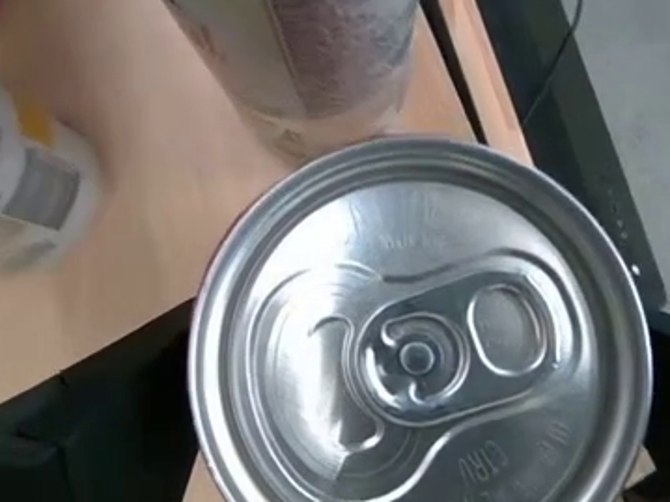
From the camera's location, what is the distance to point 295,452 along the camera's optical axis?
0.253ft

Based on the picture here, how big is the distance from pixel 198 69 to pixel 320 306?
0.153 meters

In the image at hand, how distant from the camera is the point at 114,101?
20.9 cm

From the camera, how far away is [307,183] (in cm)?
8.1

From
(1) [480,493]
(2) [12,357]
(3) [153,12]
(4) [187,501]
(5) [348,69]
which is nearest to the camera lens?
(1) [480,493]

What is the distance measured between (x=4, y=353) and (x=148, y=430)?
323mm

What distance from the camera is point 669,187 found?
118.1 centimetres

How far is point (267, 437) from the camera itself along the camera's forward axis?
77mm

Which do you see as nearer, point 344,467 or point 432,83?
point 344,467

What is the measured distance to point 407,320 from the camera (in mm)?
79

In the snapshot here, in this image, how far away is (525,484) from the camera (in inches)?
3.01

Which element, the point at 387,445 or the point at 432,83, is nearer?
the point at 387,445

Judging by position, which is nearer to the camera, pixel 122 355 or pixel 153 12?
pixel 122 355

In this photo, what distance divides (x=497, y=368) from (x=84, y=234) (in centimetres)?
16.5

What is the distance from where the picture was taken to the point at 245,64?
0.404ft

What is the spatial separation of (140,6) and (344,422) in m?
0.186

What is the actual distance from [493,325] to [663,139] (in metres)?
1.313

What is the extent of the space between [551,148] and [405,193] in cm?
77.2

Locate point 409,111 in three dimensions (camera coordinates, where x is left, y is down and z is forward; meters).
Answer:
(-0.025, -0.046, 0.197)

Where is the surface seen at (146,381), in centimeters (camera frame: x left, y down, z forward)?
(2.4, 1.6, 7.9)

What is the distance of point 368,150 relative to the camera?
8.1cm

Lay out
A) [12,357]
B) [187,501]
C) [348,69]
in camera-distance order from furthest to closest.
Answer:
[12,357]
[187,501]
[348,69]

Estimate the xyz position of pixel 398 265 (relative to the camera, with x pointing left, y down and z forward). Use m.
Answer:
(-0.009, 0.002, 0.080)
